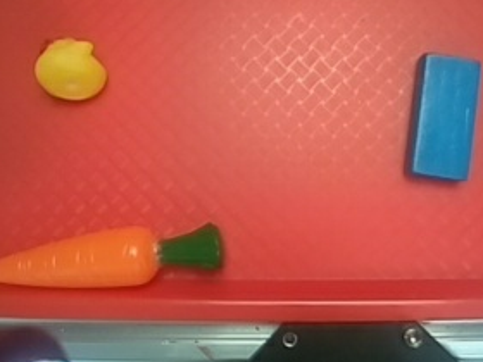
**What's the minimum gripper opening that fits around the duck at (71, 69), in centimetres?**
3.4 cm

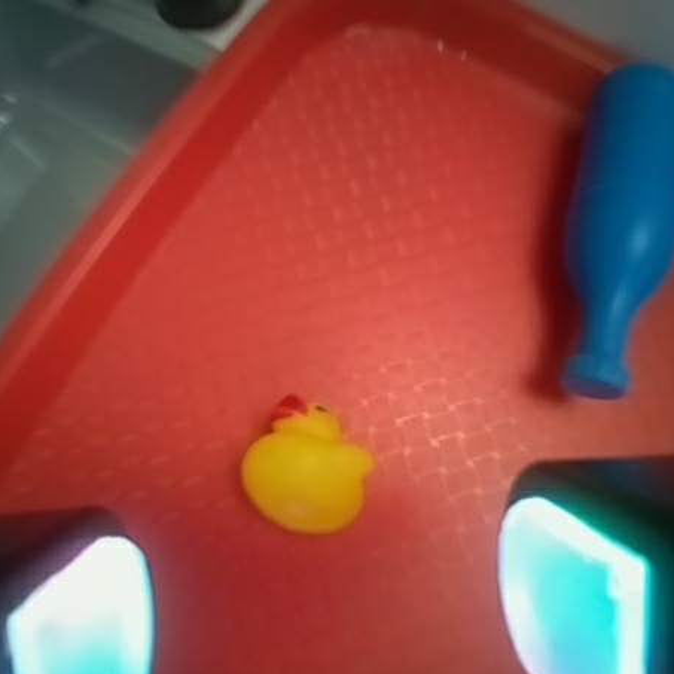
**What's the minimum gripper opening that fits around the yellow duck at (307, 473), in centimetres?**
3.1 cm

